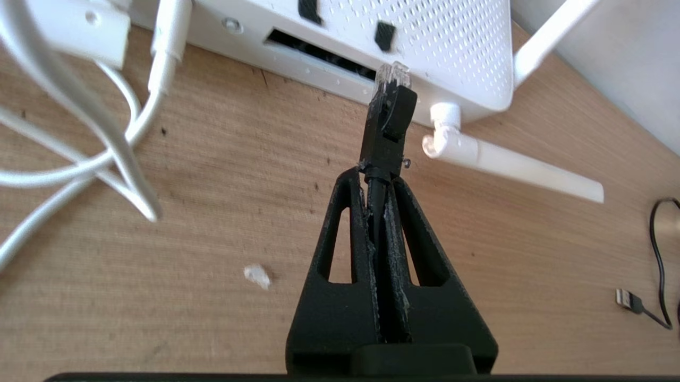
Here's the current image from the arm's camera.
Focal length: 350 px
Looking at this photo, what's the depth of the point at <553, 303>? Round it.
Answer:
about 22 cm
Looking at this photo, what's the depth of the point at <151, 27>? Round it.
Answer:
about 11 cm
Looking at this photo, what's the depth of the point at <538, 169>? Round it.
Answer:
about 19 cm
Looking at this photo, what's the depth of the point at <519, 279>? Round it.
Answer:
about 21 cm
Looking at this photo, what's the depth of the point at <25, 181>? Round it.
Answer:
about 9 cm
Looking at this photo, what's the depth of the point at <555, 254>? Round it.
Answer:
about 23 cm
The point at <118, 264> is how far from the camera? Round it.
Answer:
about 10 cm
If I drew a straight line from the point at <553, 303> to the point at <25, 181>, how long would it be? Round it.
Answer:
about 27 cm
